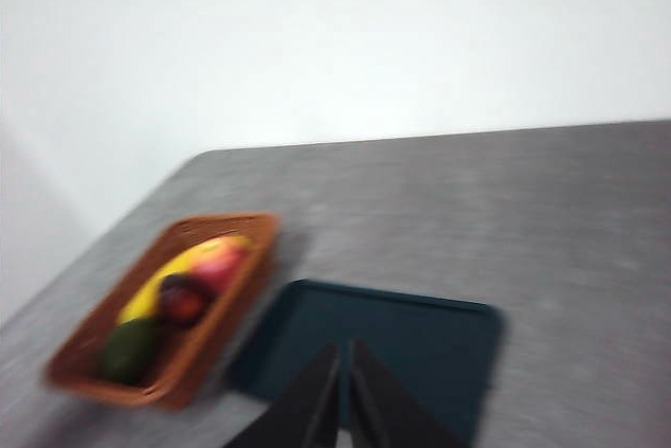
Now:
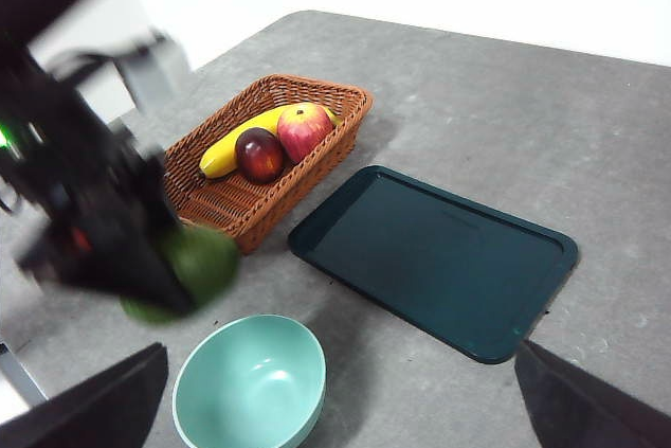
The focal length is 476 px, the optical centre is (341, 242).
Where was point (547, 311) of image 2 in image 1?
[491, 386]
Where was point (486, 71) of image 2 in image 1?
[377, 169]
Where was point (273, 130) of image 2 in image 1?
[189, 272]
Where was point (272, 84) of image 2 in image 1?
[181, 227]
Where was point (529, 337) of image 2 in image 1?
[484, 418]
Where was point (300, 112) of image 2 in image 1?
[213, 248]
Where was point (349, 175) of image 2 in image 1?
[276, 295]
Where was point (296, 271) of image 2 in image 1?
[243, 409]
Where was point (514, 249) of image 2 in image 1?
[445, 329]
